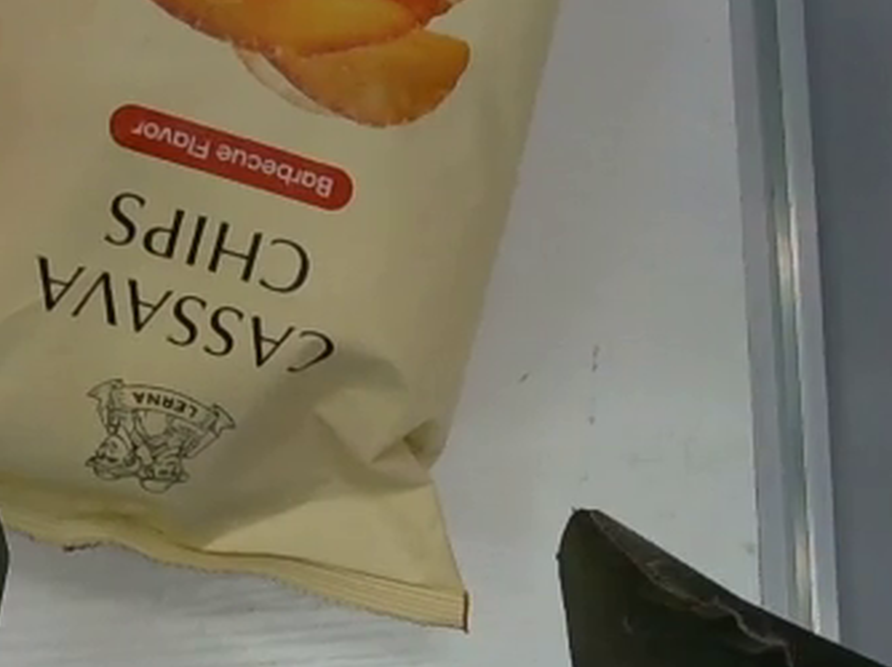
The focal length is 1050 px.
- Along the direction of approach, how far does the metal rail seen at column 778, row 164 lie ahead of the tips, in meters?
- The metal rail seen at column 778, row 164: 0.198 m.
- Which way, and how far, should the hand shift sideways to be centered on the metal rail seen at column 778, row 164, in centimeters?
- I'd say 15.3 cm to the right.
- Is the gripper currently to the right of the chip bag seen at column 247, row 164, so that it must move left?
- yes
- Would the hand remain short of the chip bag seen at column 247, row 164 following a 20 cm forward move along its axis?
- no
